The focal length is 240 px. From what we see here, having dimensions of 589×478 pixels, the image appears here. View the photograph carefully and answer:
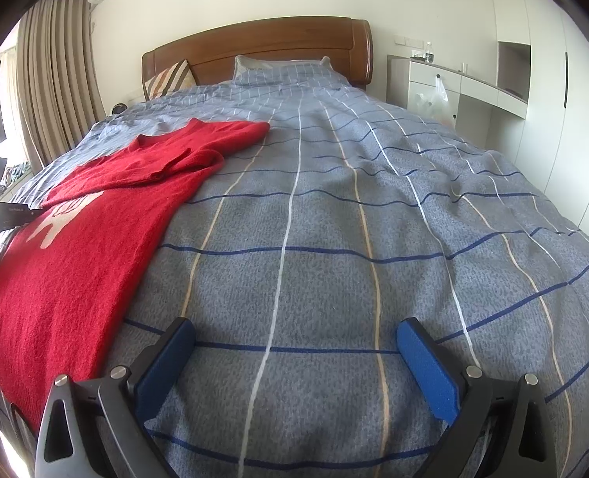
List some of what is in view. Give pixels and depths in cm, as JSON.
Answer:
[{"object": "pillows", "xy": [280, 71], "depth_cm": 118.6}, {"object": "wooden headboard", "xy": [260, 46], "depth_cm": 127.5}]

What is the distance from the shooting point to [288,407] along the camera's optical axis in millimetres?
64

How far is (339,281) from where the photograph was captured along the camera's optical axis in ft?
0.34

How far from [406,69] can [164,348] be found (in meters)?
1.72

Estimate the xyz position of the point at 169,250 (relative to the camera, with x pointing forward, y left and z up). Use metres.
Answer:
(0.123, 0.070, -0.006)

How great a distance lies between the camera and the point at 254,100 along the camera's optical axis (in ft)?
2.17

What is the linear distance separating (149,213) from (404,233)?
16.6 cm

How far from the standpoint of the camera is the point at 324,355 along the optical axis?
0.257ft

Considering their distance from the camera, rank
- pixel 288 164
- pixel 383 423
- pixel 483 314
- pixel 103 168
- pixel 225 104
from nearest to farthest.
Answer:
pixel 383 423 < pixel 483 314 < pixel 288 164 < pixel 103 168 < pixel 225 104

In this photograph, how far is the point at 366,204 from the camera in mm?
155

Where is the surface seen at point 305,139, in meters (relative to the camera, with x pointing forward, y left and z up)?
(0.281, -0.014, 0.124)

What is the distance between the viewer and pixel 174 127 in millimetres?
454

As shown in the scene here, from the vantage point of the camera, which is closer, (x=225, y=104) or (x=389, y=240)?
(x=389, y=240)

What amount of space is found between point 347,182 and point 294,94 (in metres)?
0.75

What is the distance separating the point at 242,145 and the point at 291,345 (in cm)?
23.5

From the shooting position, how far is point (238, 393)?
6.8 centimetres

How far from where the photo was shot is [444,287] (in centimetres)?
10.1

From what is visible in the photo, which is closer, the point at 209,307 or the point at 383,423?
the point at 383,423
